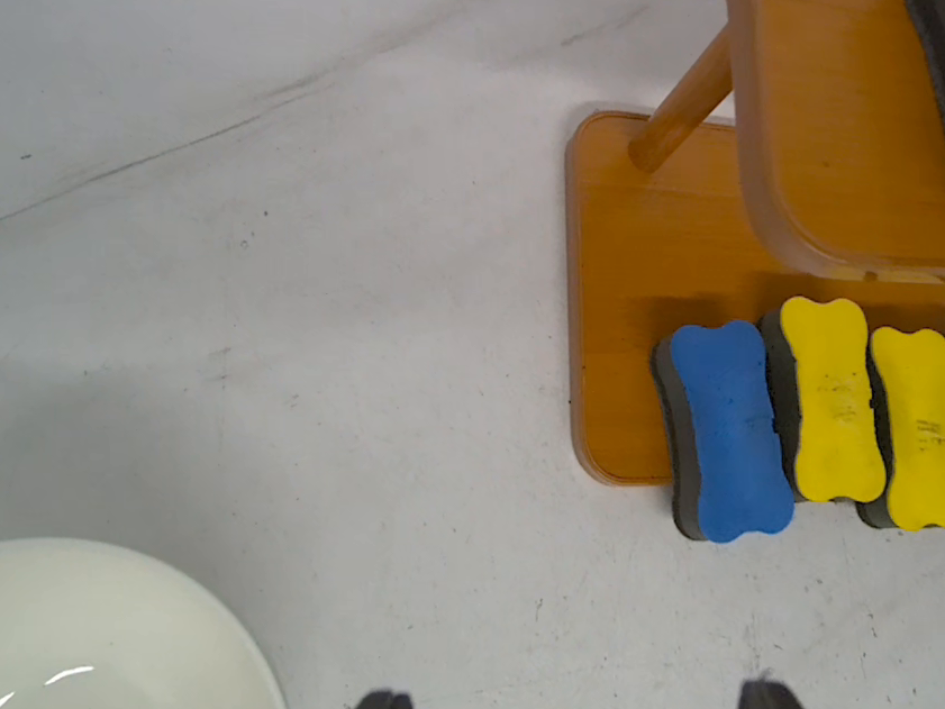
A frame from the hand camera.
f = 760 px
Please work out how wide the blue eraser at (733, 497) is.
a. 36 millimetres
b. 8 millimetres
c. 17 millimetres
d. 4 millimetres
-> a
